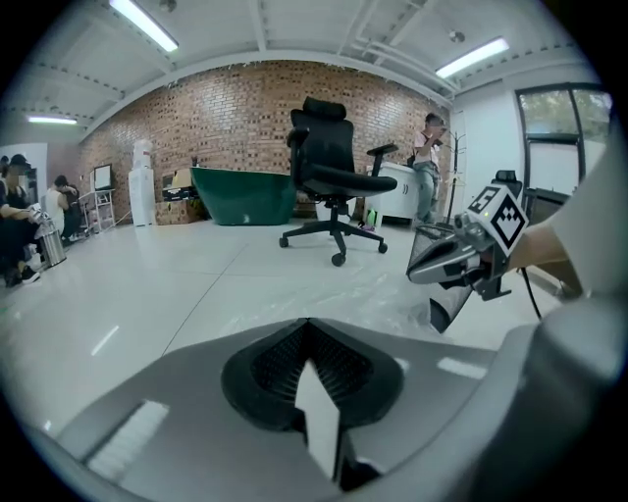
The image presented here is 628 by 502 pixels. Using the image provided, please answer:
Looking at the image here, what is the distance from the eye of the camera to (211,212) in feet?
4.549

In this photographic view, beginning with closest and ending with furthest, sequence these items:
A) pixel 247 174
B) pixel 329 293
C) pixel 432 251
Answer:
1. pixel 432 251
2. pixel 329 293
3. pixel 247 174

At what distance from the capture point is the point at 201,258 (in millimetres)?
712

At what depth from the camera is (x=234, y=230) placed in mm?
1284

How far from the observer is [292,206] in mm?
1595

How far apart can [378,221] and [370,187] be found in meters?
1.270

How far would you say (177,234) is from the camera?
1114 millimetres

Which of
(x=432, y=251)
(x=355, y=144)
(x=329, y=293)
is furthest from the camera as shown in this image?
(x=355, y=144)

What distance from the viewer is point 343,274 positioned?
2.134ft

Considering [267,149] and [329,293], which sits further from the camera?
[267,149]

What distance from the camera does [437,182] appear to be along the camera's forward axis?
1.383 meters

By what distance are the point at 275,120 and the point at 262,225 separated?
1506 millimetres

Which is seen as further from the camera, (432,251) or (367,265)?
(367,265)

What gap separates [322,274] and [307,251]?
26.7 cm

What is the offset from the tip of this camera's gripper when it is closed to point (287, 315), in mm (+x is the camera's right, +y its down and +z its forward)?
(-77, 139, 299)

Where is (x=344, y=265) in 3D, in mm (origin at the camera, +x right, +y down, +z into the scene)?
(174, 80, 737)

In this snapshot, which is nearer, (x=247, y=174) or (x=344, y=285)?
(x=344, y=285)

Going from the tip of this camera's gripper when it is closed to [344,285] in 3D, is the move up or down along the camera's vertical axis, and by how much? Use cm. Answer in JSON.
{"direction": "down", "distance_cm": 9.1}

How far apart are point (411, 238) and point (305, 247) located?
1158mm

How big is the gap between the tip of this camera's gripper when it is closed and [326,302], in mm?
385

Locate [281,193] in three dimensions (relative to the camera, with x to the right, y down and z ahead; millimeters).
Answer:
(-291, -555, 1405)

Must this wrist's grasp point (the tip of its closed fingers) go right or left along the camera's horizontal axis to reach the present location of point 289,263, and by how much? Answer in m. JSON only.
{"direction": "left", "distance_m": 0.110}

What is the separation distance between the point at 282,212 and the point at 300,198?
1.963 feet

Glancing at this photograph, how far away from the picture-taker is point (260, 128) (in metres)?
1.621

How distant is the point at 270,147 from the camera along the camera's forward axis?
5.683 feet

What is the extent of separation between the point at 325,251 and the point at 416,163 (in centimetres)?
175.6

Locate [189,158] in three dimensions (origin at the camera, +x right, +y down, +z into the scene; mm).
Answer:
(-1763, -1336, 1606)
